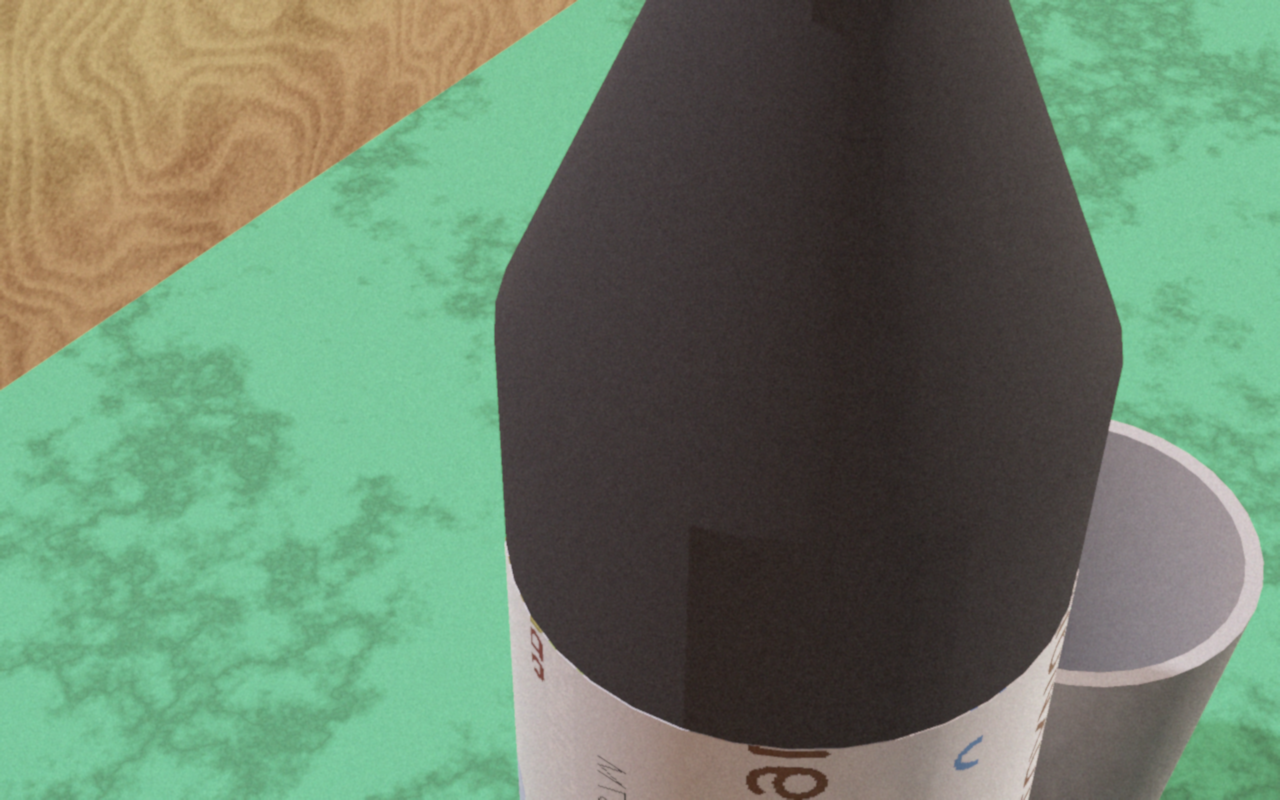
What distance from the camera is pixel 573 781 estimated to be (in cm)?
26.9

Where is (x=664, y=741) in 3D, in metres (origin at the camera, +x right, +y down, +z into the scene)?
(0.003, 0.042, 0.249)

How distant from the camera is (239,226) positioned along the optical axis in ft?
2.017

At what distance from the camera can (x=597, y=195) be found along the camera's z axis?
0.222 m

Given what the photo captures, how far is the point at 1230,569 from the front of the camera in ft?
1.170

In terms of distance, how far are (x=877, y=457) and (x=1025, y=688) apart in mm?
55

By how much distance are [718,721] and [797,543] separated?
0.109 ft

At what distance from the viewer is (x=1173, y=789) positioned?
0.423 meters

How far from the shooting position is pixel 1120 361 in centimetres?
23.9

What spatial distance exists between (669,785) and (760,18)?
0.330ft

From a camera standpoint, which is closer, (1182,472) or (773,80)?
(773,80)

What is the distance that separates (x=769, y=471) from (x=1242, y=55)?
1.507 ft

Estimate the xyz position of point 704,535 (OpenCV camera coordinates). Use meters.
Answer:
(0.007, 0.015, 0.222)

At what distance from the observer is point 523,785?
11.59 inches

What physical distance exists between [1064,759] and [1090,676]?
2.3 centimetres

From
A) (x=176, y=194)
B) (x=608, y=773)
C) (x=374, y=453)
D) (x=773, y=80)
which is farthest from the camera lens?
(x=176, y=194)

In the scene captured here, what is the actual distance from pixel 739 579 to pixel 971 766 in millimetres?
52

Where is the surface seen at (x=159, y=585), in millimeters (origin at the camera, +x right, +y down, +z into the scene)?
(-110, 42, 464)

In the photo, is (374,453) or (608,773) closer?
(608,773)

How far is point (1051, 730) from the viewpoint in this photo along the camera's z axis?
1.115 ft

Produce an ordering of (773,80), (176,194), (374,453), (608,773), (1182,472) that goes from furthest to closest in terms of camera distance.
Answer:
(176,194), (374,453), (1182,472), (608,773), (773,80)

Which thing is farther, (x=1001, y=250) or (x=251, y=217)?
(x=251, y=217)

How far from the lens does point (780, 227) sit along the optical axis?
0.208 metres
